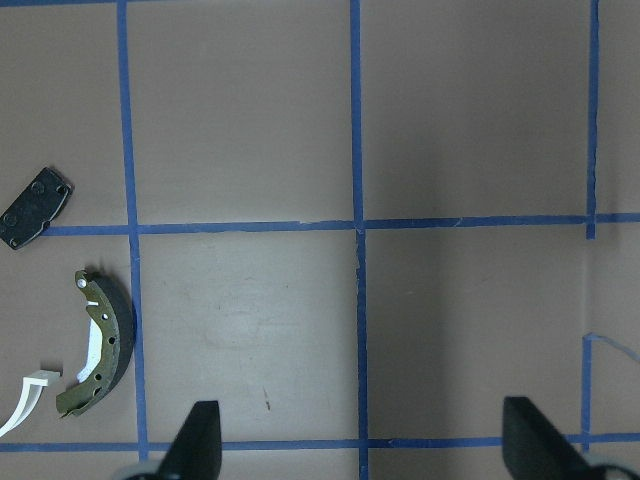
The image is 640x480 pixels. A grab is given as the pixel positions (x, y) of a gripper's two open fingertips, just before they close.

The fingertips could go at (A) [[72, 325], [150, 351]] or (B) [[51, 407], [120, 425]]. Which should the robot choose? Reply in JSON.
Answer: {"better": "A", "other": "slips"}

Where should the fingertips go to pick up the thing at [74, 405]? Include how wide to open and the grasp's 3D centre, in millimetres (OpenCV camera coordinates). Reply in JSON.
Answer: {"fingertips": [[82, 344], [136, 360]], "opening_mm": 59, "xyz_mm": [-226, 118, 492]}

